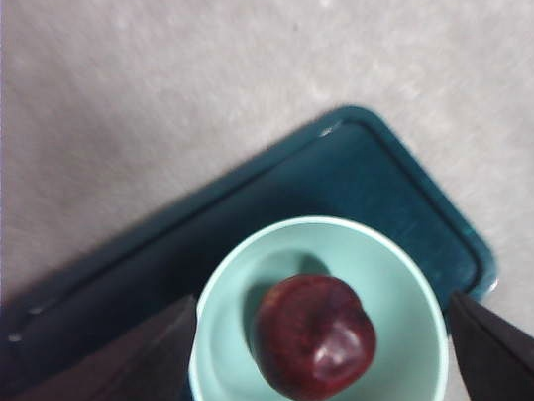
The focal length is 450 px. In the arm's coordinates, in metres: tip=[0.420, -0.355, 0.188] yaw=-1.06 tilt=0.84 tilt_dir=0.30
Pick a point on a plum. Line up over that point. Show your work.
Plum: at (314, 336)
Going straight down, the gripper lands at: (279, 354)
Offset right in the image ≈ 0.015 m
Offset up in the image ≈ 0.006 m
Image right, in the arm's axes = (cos(yaw), sin(yaw)) = (cos(-1.06), sin(-1.06)) = (0.489, -0.872)
Image up, in the arm's axes = (-sin(yaw), cos(yaw)) = (0.872, 0.489)
Move = offset right * image right + offset up * image up = 0.015 * (0.489, -0.872) + 0.006 * (0.872, 0.489) = (0.013, -0.010) m
Target = tip + move = (0.420, -0.355) + (0.013, -0.010) = (0.433, -0.365) m
Length of the move = sqrt(0.013^2 + (-0.010)^2) = 0.016 m
Lined up before moving (within 0.02 m)? 0.016 < 0.02, so yes
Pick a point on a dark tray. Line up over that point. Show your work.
Dark tray: at (376, 179)
Going straight down, the gripper lands at: (279, 354)
Offset right in the image ≈ 0.068 m
Offset up in the image ≈ 0.121 m
Image right, in the arm's axes = (cos(yaw), sin(yaw)) = (cos(-1.06), sin(-1.06)) = (0.489, -0.872)
Image up, in the arm's axes = (-sin(yaw), cos(yaw)) = (0.872, 0.489)
Move = offset right * image right + offset up * image up = 0.068 * (0.489, -0.872) + 0.121 * (0.872, 0.489) = (0.139, 0.000) m
Target = tip + move = (0.420, -0.355) + (0.139, 0.000) = (0.559, -0.355) m
Length of the move = sqrt(0.139^2 + 0.000^2) = 0.139 m
Lined up before moving (within 0.02 m)? 0.139 >= 0.02, so no
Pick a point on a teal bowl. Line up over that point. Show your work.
Teal bowl: at (416, 357)
Going straight down, the gripper lands at: (279, 354)
Offset right in the image ≈ 0.071 m
Offset up in the image ≈ 0.000 m
Image right, in the arm's axes = (cos(yaw), sin(yaw)) = (cos(-1.06), sin(-1.06)) = (0.489, -0.872)
Image up, in the arm's axes = (-sin(yaw), cos(yaw)) = (0.872, 0.489)
Move = offset right * image right + offset up * image up = 0.071 * (0.489, -0.872) + 0.000 * (0.872, 0.489) = (0.035, -0.062) m
Target = tip + move = (0.420, -0.355) + (0.035, -0.062) = (0.455, -0.417) m
Length of the move = sqrt(0.035^2 + (-0.062)^2) = 0.071 m
Lined up before moving (within 0.02 m)? 0.071 >= 0.02, so no
